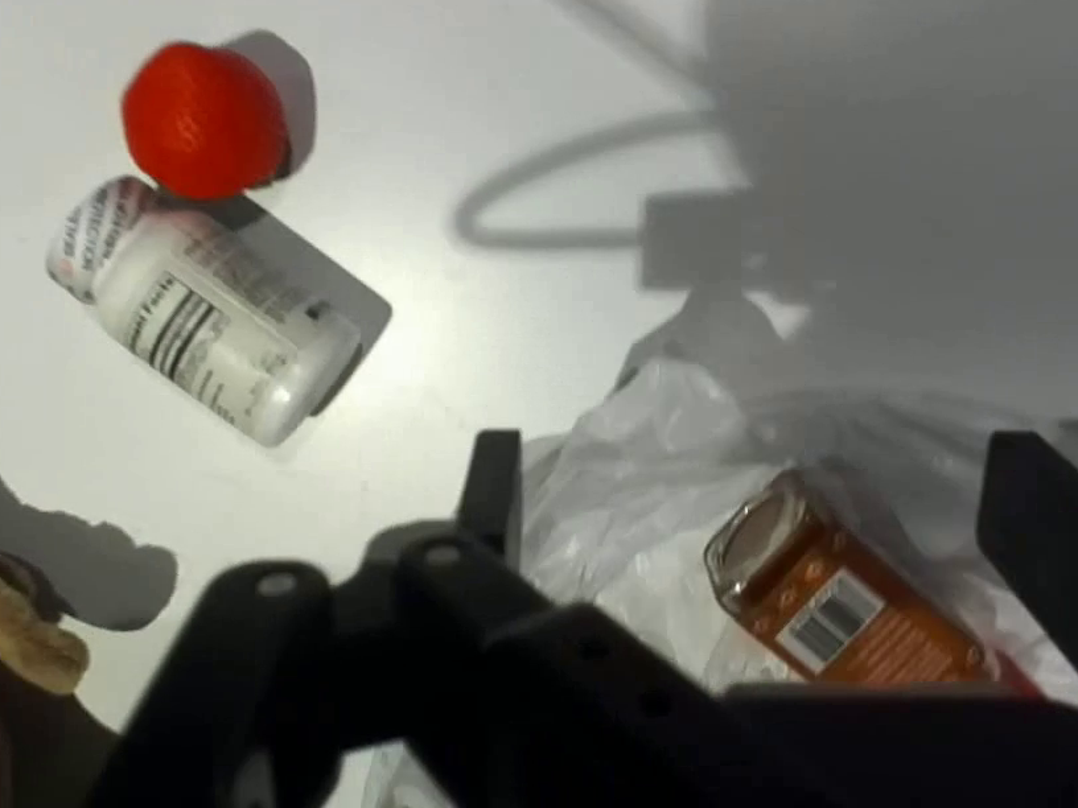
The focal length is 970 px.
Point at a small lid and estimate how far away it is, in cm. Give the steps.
Position in the image: (105, 215)
Edge pixels: (63, 287), (128, 177)
Span in the image = √((128 - 63)² + (287 - 177)²) = 128 px
Physical span ≈ 3.7 cm
Distance = focal length · physical span / span in the image = 970 · 3.7 / 128 = 28.0 cm
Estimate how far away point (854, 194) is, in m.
0.306
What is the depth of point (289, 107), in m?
0.308
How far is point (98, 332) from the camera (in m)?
0.325
